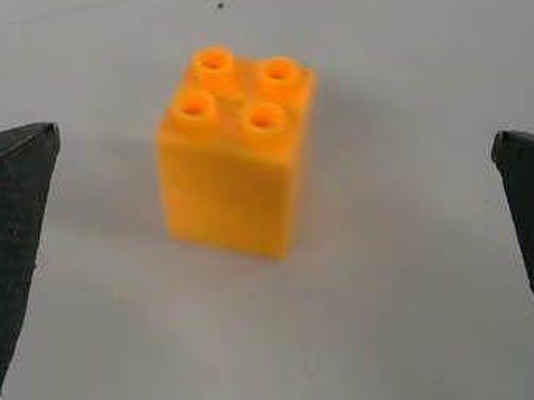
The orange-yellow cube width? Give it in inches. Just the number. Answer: 1.2
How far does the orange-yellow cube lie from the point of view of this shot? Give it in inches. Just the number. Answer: 5.4
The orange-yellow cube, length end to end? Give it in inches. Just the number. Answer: 1.7
